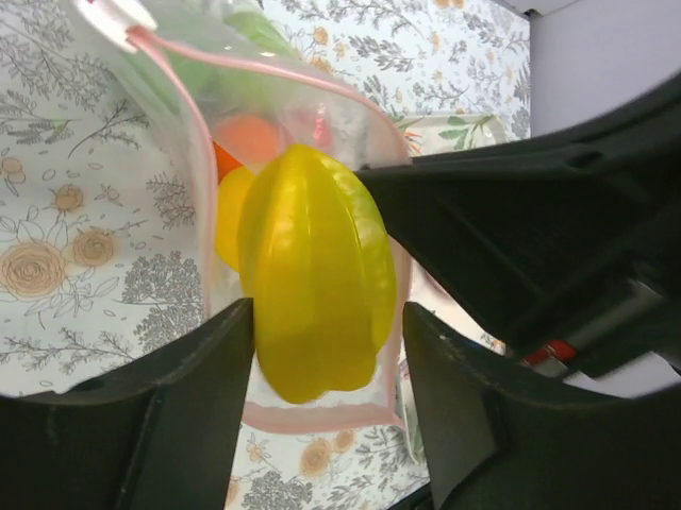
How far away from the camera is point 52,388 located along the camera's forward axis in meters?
0.297

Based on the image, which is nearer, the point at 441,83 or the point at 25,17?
the point at 25,17

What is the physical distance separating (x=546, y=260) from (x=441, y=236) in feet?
0.115

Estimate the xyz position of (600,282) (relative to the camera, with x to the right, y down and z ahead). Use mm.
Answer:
(78, 7, 120)

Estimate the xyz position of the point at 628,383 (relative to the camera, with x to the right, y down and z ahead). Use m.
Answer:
(0.485, 0.203, 0.674)

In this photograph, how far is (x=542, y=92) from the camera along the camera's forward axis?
745 mm

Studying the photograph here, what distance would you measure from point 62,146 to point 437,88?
45.5 centimetres

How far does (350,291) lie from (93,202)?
260 mm

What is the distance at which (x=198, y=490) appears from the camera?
0.087 metres

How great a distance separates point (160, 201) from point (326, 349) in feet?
0.838

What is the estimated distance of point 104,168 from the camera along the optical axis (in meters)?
0.314

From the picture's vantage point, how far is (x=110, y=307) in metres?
0.319

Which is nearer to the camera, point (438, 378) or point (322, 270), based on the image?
point (438, 378)

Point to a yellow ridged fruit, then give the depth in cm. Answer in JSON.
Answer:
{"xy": [314, 288], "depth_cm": 13.4}

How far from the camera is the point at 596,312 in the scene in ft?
0.384

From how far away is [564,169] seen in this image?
117 mm

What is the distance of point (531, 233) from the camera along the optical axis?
132 mm
